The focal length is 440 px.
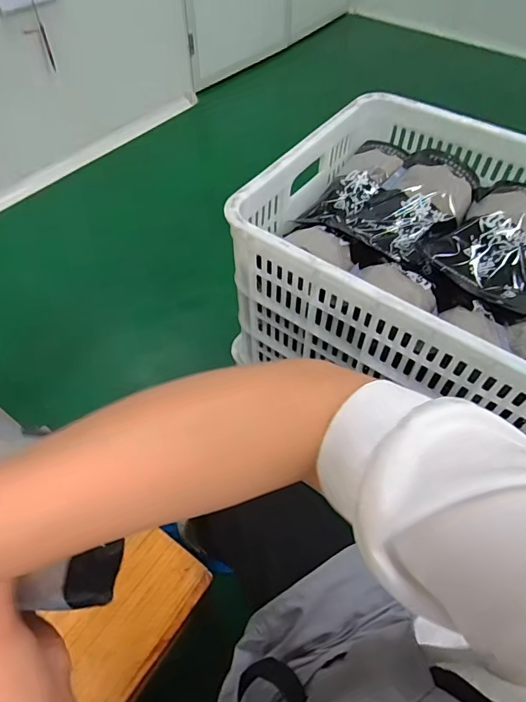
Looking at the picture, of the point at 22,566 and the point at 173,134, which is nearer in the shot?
the point at 22,566

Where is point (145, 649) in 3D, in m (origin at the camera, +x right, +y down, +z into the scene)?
(-0.141, 0.357, 0.526)

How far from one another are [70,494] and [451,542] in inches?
7.08

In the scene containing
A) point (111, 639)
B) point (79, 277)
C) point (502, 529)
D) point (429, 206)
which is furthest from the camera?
point (79, 277)

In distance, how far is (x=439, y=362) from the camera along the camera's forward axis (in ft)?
1.624

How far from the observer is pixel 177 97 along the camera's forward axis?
2.052 meters

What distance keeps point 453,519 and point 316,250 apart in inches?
19.74

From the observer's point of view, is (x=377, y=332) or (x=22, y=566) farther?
(x=377, y=332)

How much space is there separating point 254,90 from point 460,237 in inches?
68.44

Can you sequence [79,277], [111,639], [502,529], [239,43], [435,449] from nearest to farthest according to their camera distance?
[502,529] → [435,449] → [111,639] → [239,43] → [79,277]

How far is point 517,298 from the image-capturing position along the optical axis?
574mm

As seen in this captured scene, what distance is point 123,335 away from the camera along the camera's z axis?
235.7 centimetres

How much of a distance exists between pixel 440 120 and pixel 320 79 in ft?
4.684

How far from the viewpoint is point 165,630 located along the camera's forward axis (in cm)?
53.8

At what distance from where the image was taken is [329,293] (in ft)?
1.759

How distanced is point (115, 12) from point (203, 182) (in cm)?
74.2

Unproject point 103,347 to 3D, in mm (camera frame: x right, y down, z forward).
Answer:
(-842, -19, 2326)

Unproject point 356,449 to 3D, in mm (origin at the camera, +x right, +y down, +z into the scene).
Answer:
(46, 48, 216)

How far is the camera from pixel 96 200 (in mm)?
2190

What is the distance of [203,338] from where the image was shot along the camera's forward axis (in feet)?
7.789

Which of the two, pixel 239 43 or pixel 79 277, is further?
pixel 79 277

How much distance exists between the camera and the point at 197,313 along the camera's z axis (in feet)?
7.734

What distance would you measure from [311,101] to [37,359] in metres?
1.749
